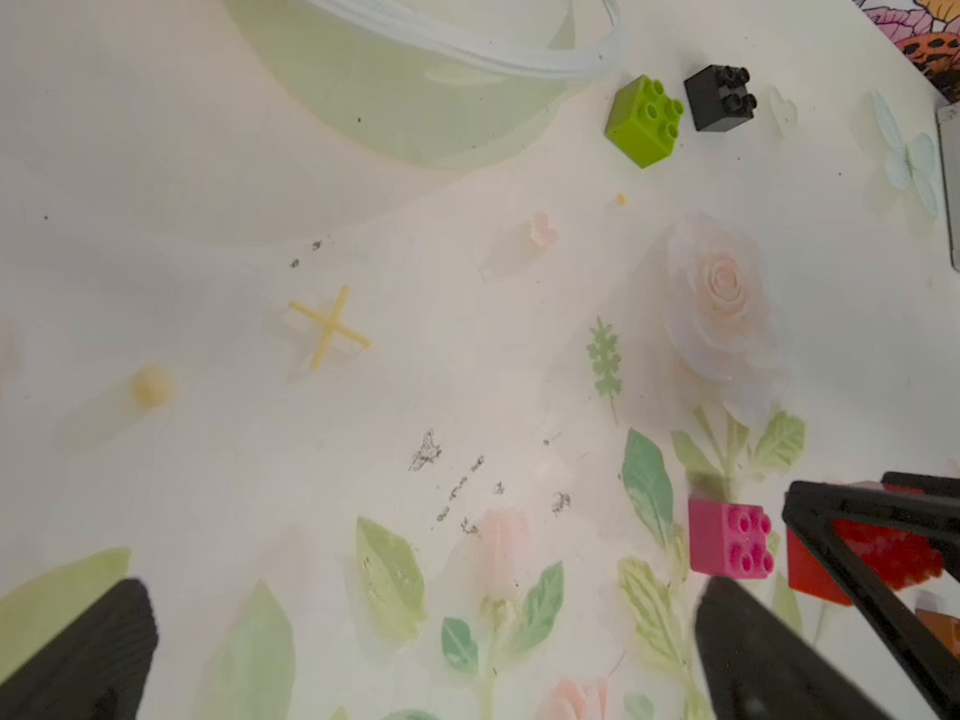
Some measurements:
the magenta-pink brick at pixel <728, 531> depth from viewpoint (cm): 27
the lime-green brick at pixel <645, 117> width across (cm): 4
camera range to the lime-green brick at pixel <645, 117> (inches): 12
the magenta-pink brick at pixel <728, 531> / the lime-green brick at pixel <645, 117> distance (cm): 20
